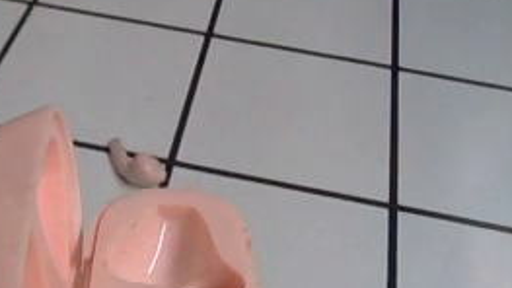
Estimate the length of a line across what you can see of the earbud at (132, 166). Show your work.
Physical span ≈ 3.0 cm
Edges: (107, 155), (166, 180)
Span in pixels = √((166 − 107)² + (180 − 155)²) = 64 px
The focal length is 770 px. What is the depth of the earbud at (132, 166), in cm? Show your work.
Depth = focal length × physical span ÷ span in pixels = 770 × 3.0 ÷ 64 = 36.1 cm
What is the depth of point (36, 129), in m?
0.083
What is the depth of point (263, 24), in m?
0.427
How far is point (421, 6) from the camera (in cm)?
44.7
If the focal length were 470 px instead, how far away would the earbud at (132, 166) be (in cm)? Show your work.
Depth = focal length × physical span ÷ span in pixels = 470 × 3.0 ÷ 64 = 22.0 cm
